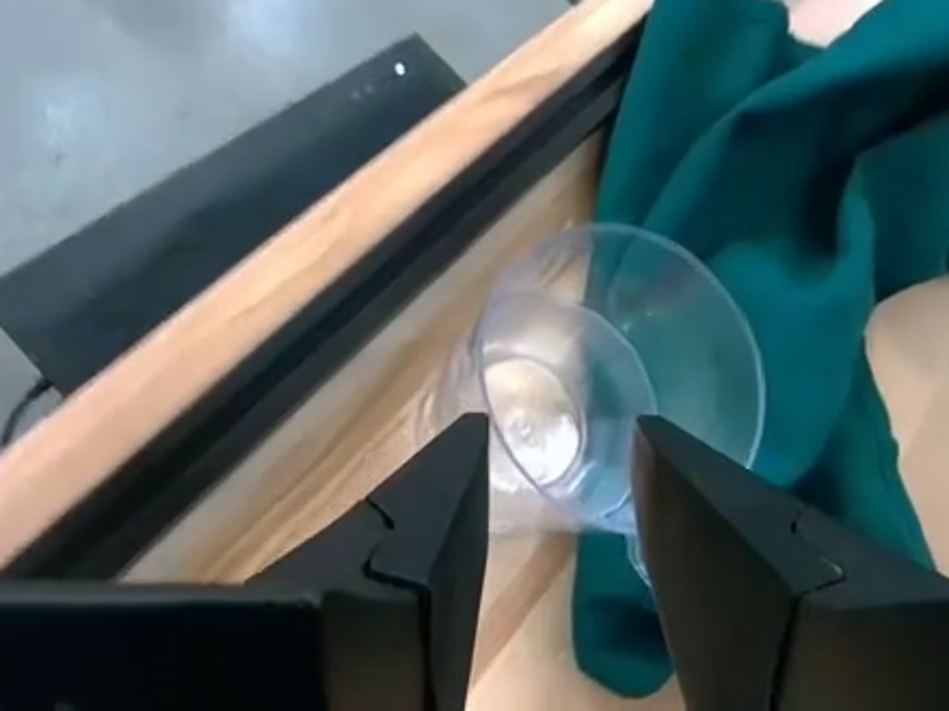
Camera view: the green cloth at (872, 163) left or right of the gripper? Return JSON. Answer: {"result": "right"}
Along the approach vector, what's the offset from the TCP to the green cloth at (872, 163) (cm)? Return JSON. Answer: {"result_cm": 17.9}
